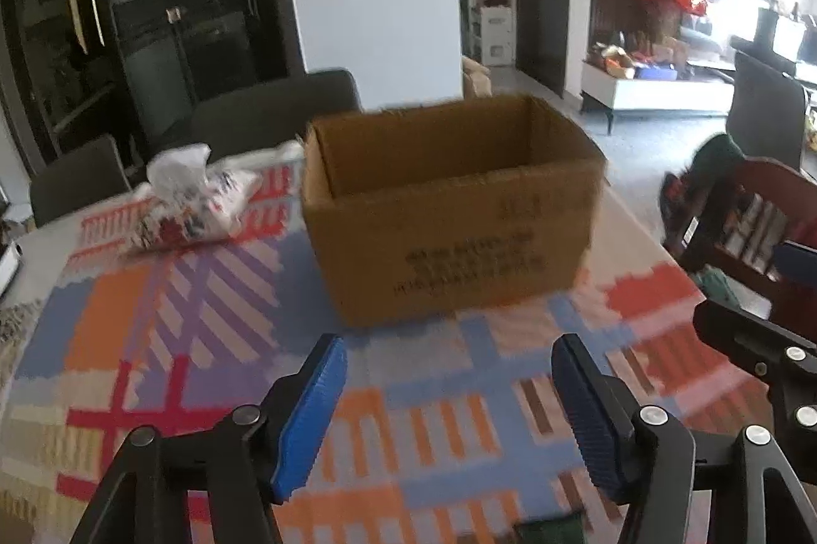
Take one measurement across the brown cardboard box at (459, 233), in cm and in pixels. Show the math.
Real span ≈ 20.0 cm
Edges: (444, 104), (468, 307)
Span in pixels = √((468 − 444)² + (307 − 104)²) = 204 px
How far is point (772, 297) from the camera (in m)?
0.48
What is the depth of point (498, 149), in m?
0.41
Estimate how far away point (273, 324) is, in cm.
35.6
